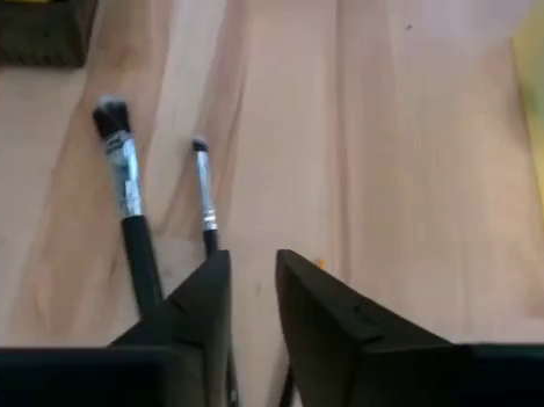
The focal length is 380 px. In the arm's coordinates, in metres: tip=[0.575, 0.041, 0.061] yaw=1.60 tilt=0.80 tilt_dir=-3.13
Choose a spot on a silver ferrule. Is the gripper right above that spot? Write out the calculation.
Silver ferrule: at (120, 143)
Going straight down, the gripper lands at: (247, 307)
Gap right in the picture ≈ -0.061 m
Gap up in the picture ≈ 0.075 m
Picture right, in the arm's axes = (cos(yaw), sin(yaw)) = (cos(1.60), sin(1.60)) = (-0.029, 1.000)
Picture up, in the arm's axes = (-sin(yaw), cos(yaw)) = (-1.000, -0.029)
Move = gap right × picture right + gap up × picture up = -0.061 × (-0.029, 1.000) + 0.075 × (-1.000, -0.029) = (-0.073, -0.063) m
New position = tip + move = (0.575, 0.041) + (-0.073, -0.063) = (0.502, -0.022) m
Distance to move = √((-0.073)² + (-0.063)²) = 0.096 m
Lined up (within 0.02 m)? 0.096 ≥ 0.02, so no
